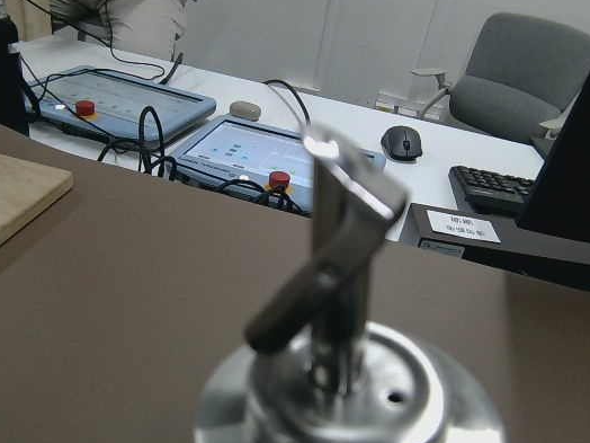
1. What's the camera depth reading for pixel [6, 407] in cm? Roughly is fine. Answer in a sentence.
From the viewpoint of this photo, pixel [6, 407] is 29 centimeters away.
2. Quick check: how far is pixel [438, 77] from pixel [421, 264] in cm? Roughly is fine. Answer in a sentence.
The estimated distance from pixel [421, 264] to pixel [438, 77] is 177 centimeters.
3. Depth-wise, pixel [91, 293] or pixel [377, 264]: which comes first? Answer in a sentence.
Comparing pixel [91, 293] with pixel [377, 264], the nearer to the camera is pixel [91, 293].
